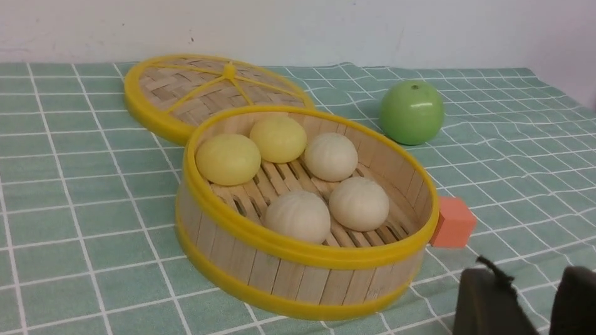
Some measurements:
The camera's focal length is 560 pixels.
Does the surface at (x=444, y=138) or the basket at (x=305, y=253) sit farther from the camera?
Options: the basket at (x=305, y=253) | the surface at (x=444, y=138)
the surface at (x=444, y=138)
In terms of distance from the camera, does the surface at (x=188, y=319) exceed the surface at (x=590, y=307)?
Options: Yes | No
Yes
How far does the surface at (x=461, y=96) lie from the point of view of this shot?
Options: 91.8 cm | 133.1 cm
91.8 cm
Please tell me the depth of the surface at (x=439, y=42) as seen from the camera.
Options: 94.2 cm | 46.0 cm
94.2 cm
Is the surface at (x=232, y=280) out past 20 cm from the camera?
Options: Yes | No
Yes
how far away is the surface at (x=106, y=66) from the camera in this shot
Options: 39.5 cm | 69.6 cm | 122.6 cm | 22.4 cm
69.6 cm
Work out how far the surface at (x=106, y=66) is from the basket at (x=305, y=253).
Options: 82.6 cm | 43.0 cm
43.0 cm
